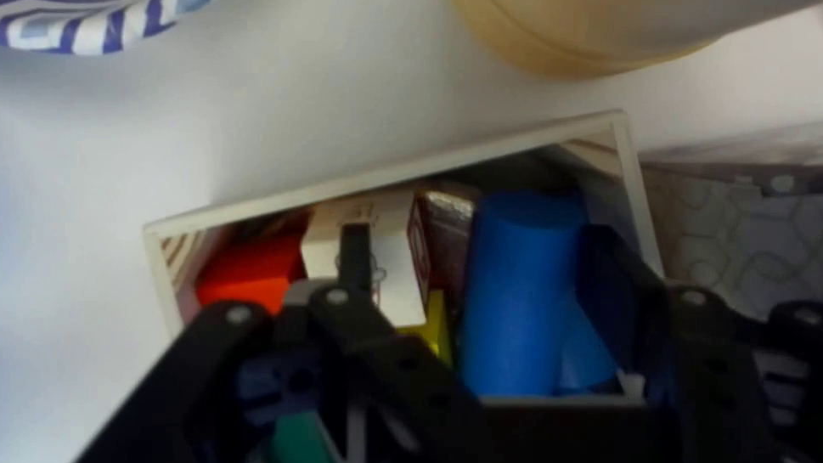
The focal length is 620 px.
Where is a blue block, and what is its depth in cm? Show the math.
Pixel: (521, 290)
Edges: (465, 286), (574, 302)
Apparent size = √((574 - 465)² + (302 - 286)²) = 110 px
Actual size ≈ 3.0 cm
Distance = focal length · actual size / apparent size = 620 · 3.0 / 110 = 16.9 cm
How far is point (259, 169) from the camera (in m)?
0.226
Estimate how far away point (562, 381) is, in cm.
17.9
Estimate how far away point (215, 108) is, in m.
0.225
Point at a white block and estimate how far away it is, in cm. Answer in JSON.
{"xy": [397, 248], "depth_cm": 16.7}
